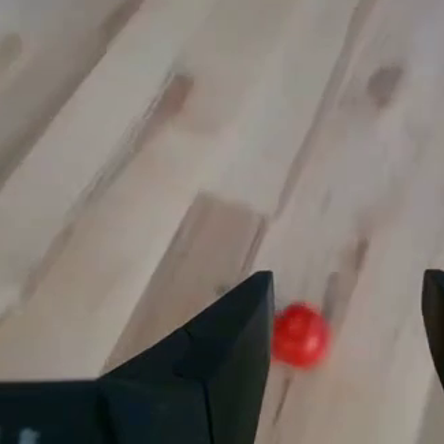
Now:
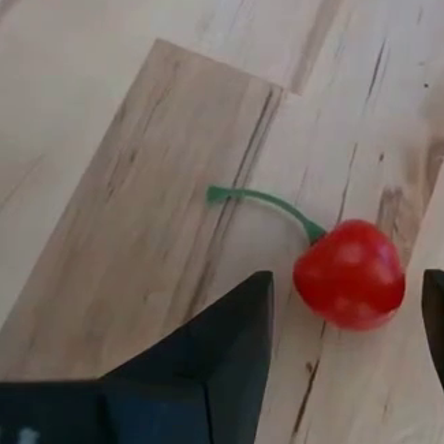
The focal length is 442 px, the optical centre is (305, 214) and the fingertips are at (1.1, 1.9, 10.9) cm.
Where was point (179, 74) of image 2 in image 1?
[209, 213]
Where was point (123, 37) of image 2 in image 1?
[180, 189]
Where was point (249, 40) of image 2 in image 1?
[251, 189]
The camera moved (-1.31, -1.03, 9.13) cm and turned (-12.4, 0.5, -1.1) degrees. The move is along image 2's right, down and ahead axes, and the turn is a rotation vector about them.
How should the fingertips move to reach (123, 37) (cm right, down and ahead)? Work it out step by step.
Same point in image 1: (180, 189)
Lens distortion: small
Corrected for the turn = (180, 189) rotated by (12.4, -0.5, 1.1) degrees = (173, 88)
Parallax in y = 88 − 37 = 51 px
Pixels from centre = 88 − 214 = -126 px
Depth = (focal length × move down − pixels from centre × move ahead) / parallax = (442 × (-1.03) − (-126) × 9.13) / 51 = (-455.26 − (-1150.38)) / 51 = 695.12 / 51 = 13.6 cm
Right of the camera = (x − centre x) × depth / focal length = (123 − 305) × 13.6 / 442 = -5.6 cm
Down from the camera = (y − centre y) × depth / focal length = (37 − 214) × 13.6 / 442 = -5.4 cm
From the fingertips = (right, down, depth) − fingertips = (-5.6, -5.4, 13.6) − (1.1, 1.9, 10.9) = (-6.7, -7.3, 2.7) cm
Between the fingers? no
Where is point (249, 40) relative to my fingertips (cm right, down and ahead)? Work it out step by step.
Same point in image 1: (251, 189)
Lens distortion: small
Corrected for the turn = (251, 189) rotated by (12.4, -0.5, 1.1) degrees = (246, 89)
Parallax in y = 89 − 40 = 49 px
Pixels from centre = 89 − 214 = -125 px
Depth = (focal length × move down − pixels from centre × move ahead) / parallax = (442 × (-1.03) − (-125) × 9.13) / 49 = (-455.26 − (-1141.25)) / 49 = 685.99 / 49 = 14.0 cm
Right of the camera = (x − centre x) × depth / focal length = (249 − 305) × 14.0 / 442 = -1.8 cm
Down from the camera = (y − centre y) × depth / focal length = (40 − 214) × 14.0 / 442 = -5.5 cm
From the fingertips = (right, down, depth) − fingertips = (-1.8, -5.5, 14.0) − (1.1, 1.9, 10.9) = (-2.9, -7.4, 3.1) cm
Between the fingers? no
